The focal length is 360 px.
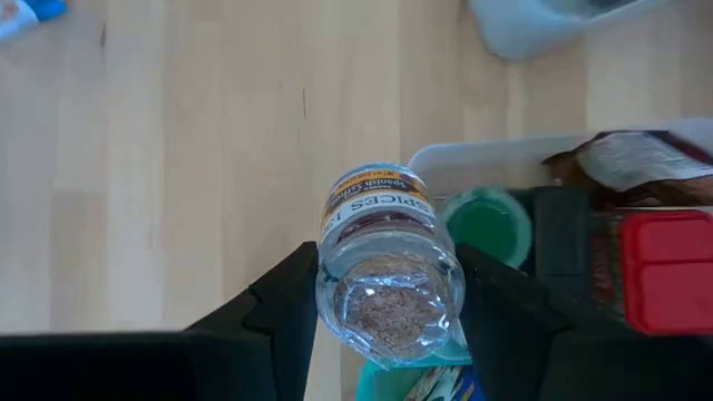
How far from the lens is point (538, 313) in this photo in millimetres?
65

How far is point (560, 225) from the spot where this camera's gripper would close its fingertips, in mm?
129

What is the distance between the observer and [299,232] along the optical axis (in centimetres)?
28.4

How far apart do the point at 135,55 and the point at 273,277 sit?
297 mm

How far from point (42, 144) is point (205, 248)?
0.16 m

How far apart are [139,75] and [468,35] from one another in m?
0.26

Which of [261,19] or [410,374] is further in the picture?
[261,19]

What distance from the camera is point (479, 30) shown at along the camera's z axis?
0.917 feet

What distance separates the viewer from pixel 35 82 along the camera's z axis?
295 mm

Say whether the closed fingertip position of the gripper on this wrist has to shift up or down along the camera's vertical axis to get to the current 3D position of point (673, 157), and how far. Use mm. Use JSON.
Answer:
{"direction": "up", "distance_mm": 37}

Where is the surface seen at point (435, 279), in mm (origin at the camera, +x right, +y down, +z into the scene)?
(19, 19, 86)

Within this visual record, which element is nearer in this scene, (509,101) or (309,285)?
(309,285)

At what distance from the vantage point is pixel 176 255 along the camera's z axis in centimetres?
28.8

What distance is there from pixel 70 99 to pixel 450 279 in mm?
342

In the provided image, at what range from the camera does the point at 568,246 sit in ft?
0.63

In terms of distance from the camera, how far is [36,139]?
0.29 meters

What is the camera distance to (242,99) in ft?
0.94

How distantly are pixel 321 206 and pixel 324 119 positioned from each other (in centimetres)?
6.8

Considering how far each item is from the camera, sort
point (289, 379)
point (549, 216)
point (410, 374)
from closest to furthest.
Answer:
point (289, 379), point (549, 216), point (410, 374)

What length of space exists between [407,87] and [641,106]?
178 millimetres

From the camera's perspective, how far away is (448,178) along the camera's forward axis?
10.98 inches

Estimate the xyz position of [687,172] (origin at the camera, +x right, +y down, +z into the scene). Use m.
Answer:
(0.157, -0.012, 0.170)

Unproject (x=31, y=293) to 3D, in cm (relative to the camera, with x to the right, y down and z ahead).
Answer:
(-26.3, 7.8, 29.2)

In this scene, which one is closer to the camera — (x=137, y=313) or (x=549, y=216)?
(x=549, y=216)

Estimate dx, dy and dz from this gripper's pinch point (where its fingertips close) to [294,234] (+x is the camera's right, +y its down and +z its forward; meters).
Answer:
(-0.058, 0.010, 0.175)

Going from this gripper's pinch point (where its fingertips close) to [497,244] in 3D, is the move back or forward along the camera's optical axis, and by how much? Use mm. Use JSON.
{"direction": "forward", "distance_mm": 63}

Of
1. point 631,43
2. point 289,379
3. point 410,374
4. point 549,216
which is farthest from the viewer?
point 631,43
